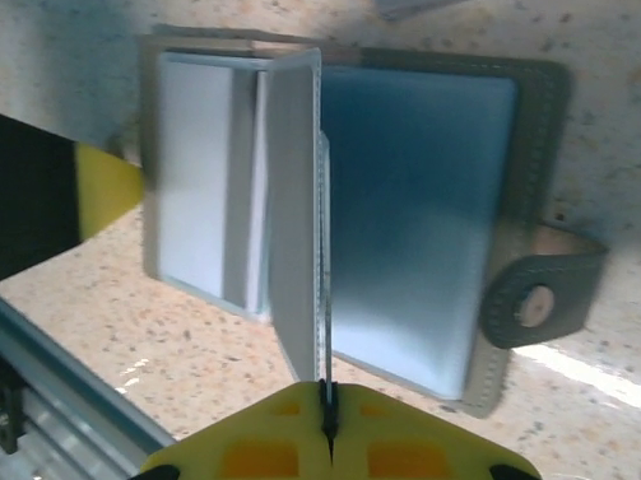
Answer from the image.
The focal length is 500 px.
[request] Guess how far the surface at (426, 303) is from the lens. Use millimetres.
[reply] 147 mm.
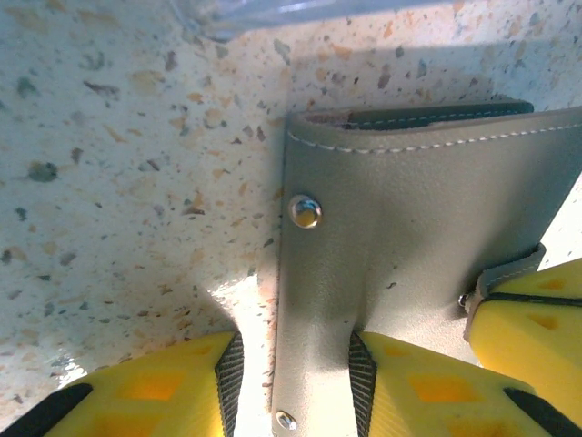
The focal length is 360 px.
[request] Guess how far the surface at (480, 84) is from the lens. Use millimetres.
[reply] 85 mm.
